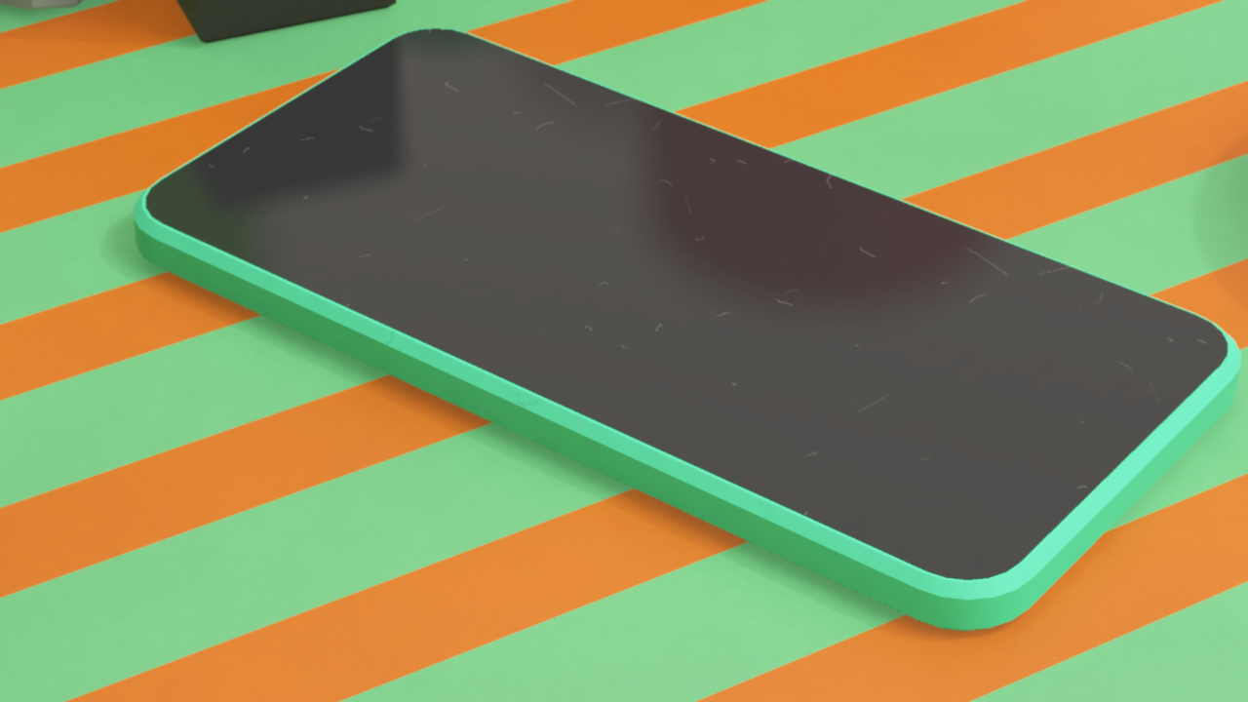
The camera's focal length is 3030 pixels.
From the camera, how far is the phone at <704, 319> (centimeters)? Digits only.
43

The surface at <1198, 278> is less than 100 centimeters from camera, true? Answer yes or no.
yes

For my depth test, please say which of the surface at <1162, 588> and the surface at <265, 163> is the farther object.
surface at <265, 163>

What is the distance between the camera and the surface at <1045, 71> (centimeters)? Digits only.
50

I wonder if the surface at <1051, 443> is further away from the camera than the surface at <260, 16>. Answer yes or no.
no

